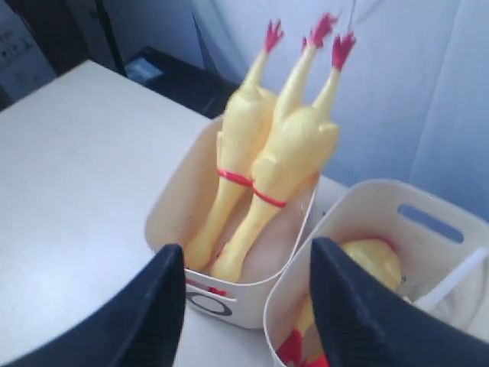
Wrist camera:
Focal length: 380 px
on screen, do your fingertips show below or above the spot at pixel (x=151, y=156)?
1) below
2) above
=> 1
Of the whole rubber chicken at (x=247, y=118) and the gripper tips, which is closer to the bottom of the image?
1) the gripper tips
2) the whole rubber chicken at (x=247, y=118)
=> 1
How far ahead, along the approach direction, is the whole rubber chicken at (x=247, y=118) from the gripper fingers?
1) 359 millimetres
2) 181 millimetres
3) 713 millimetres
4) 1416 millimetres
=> 1
